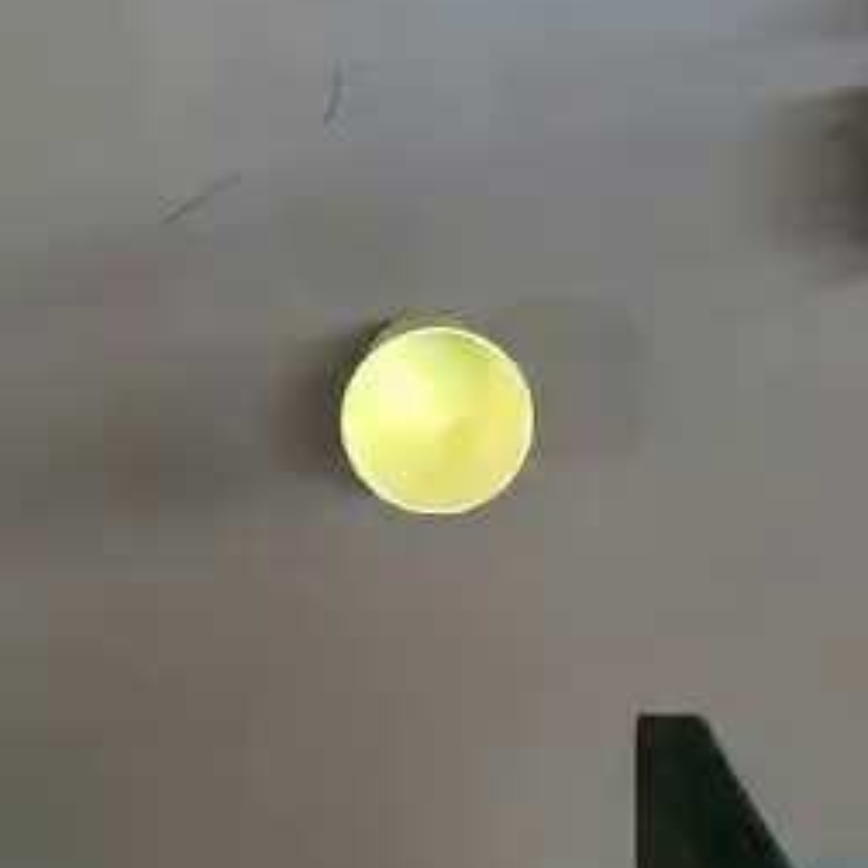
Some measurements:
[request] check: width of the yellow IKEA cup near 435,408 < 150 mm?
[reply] Yes.
